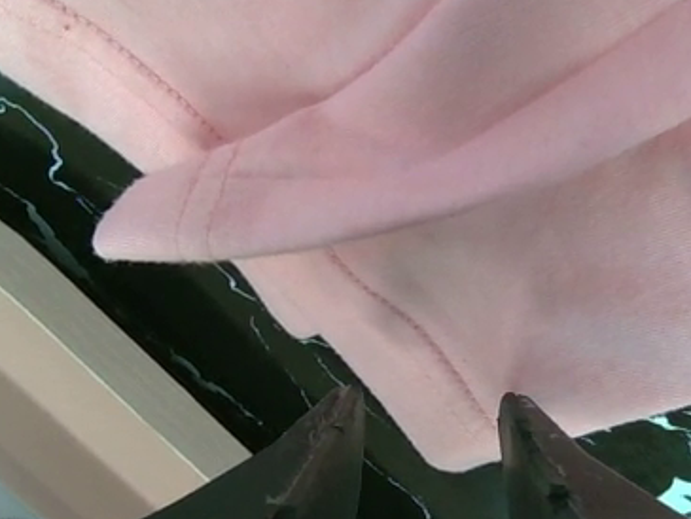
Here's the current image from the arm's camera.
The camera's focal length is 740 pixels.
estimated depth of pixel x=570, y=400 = 14 cm
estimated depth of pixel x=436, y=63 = 11 cm
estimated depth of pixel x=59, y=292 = 22 cm
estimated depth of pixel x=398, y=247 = 14 cm
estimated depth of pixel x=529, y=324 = 14 cm
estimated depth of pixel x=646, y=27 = 9 cm
